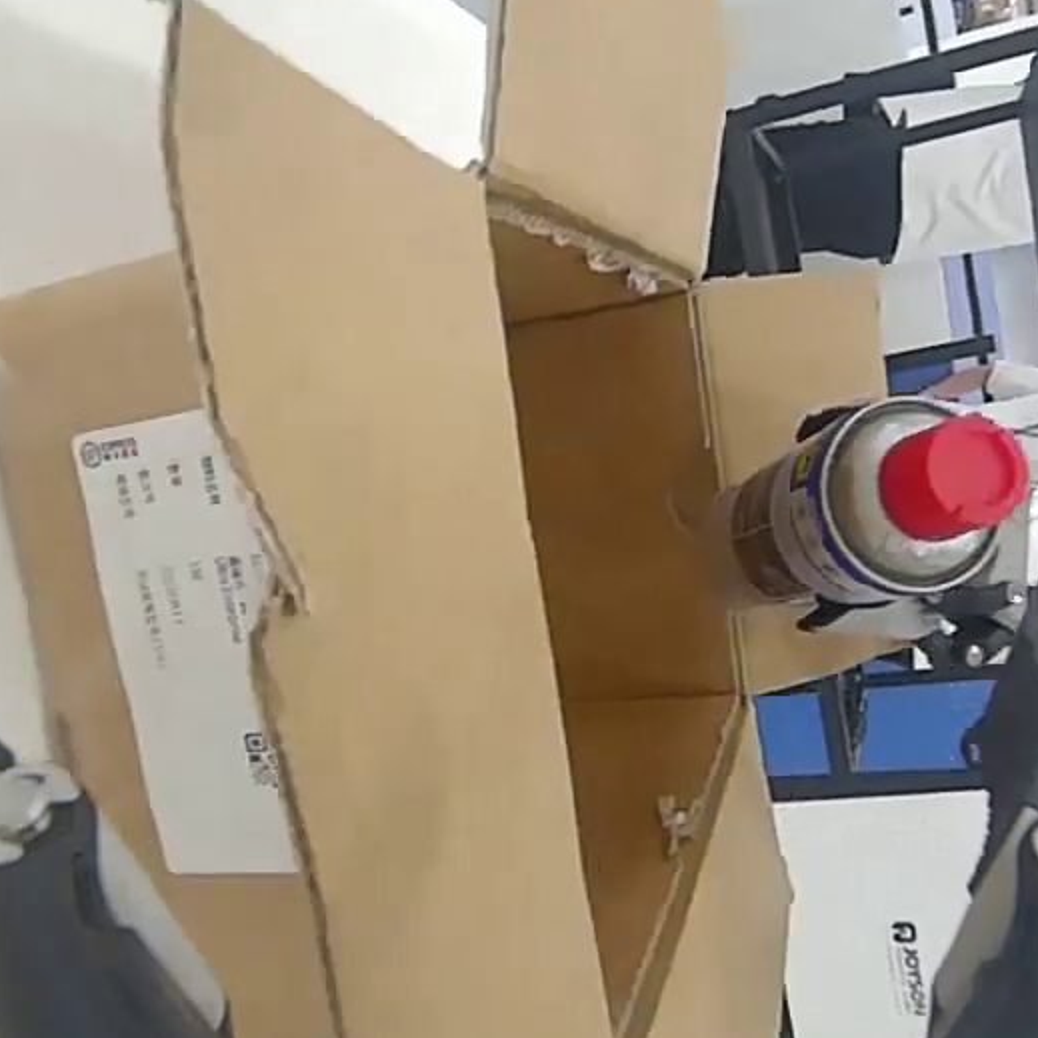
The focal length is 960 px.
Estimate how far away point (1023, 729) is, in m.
0.102
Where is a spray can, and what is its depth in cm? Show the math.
Pixel: (893, 501)
Edges: (853, 408), (896, 601)
Size in pixels = √((896 - 853)² + (601 - 408)²) = 198 px
True size ≈ 6.3 cm
Distance = focal length × true size / size in pixels = 960 × 6.3 / 198 = 30.5 cm
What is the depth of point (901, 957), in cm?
329.4
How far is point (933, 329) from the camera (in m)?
2.959
